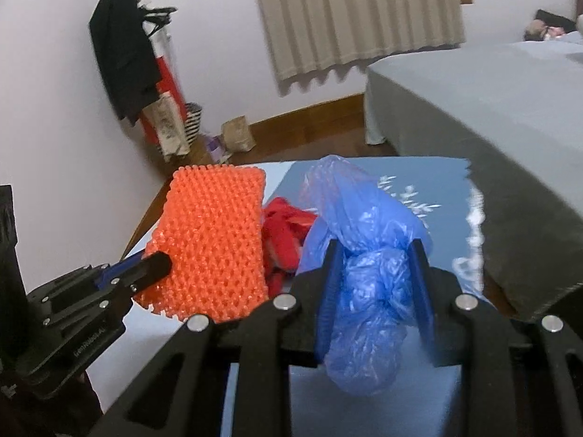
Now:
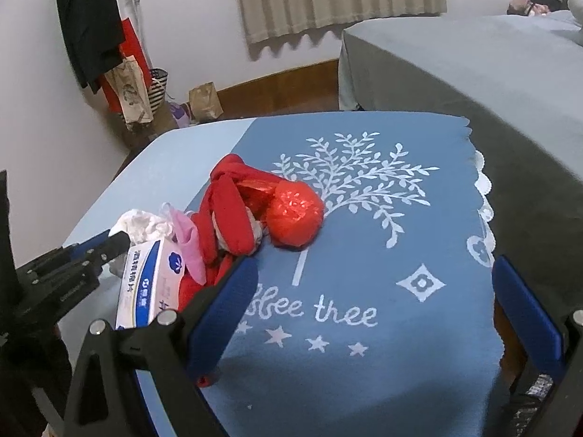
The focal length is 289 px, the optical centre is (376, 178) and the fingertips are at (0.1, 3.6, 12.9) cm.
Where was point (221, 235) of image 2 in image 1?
[276, 257]
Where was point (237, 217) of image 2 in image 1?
[288, 245]
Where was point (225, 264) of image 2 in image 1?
[278, 280]
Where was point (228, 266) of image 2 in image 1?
[280, 281]
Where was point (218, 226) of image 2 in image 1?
[274, 251]
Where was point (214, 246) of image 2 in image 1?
[270, 265]
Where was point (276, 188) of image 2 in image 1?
[313, 223]
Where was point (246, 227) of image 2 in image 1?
[295, 252]
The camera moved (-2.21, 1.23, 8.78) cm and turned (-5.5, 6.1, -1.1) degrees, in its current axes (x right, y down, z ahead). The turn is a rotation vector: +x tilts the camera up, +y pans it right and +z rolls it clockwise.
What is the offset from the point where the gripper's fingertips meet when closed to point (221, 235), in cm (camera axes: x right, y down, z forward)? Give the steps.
In image 1: (276, 257)
Lens distortion: too large to triangulate
Estimated depth ~ 19.5 cm
Right of the camera ~ -11.9 cm
Down from the camera ~ 4.3 cm
From the fingertips = (right, down, depth) - fingertips = (-11.9, 4.3, 19.5) - (0.1, 3.6, 12.9) = (-12.0, 0.7, 6.6) cm
Between the fingers? no
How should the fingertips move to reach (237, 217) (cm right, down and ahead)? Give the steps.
In image 1: (288, 245)
Lens distortion: too large to triangulate
Estimated depth ~ 19.3 cm
Right of the camera ~ -10.2 cm
Down from the camera ~ 2.8 cm
From the fingertips = (right, down, depth) - fingertips = (-10.2, 2.8, 19.3) - (0.1, 3.6, 12.9) = (-10.3, -0.8, 6.4) cm
Between the fingers? no
